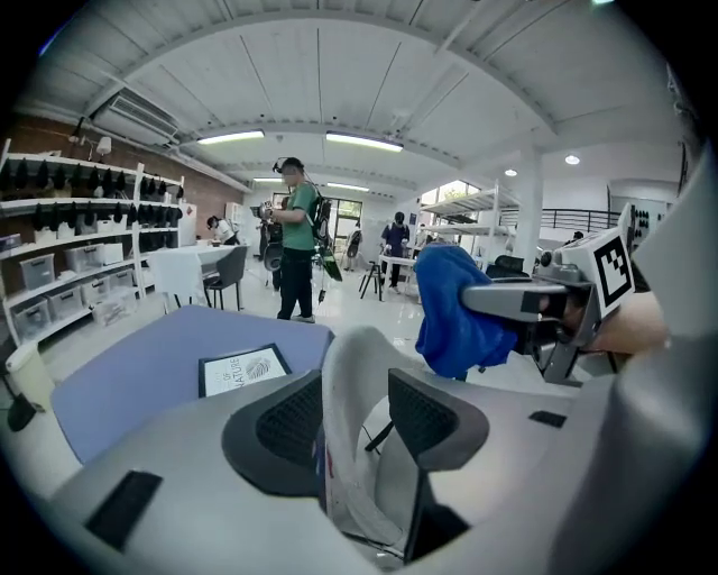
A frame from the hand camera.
Comparing the point at (291, 335) and the point at (294, 273), the more distant object is the point at (294, 273).
The point at (458, 361) lies at roughly 15cm from the camera.
From the camera's viewpoint, the farther of the point at (413, 156) and the point at (305, 292) is the point at (413, 156).
In the depth comparison of the point at (480, 167) and the point at (367, 172), the closer one is the point at (480, 167).
